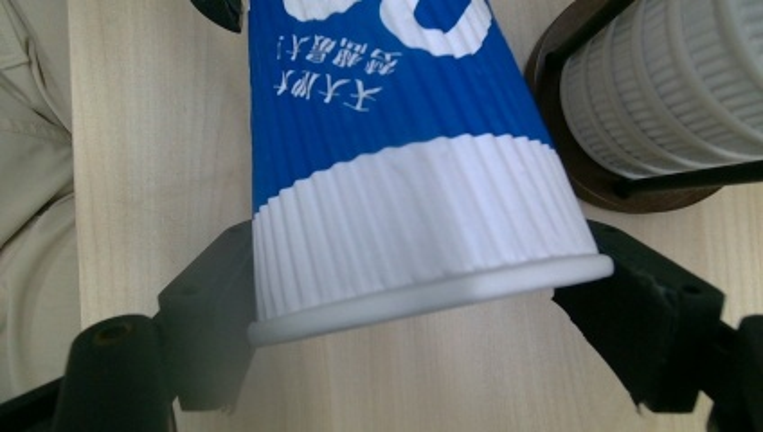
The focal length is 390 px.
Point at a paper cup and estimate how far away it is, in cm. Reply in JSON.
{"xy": [420, 220], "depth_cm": 5.2}
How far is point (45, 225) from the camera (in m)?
0.25
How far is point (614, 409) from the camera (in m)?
0.18
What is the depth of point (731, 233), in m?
0.19
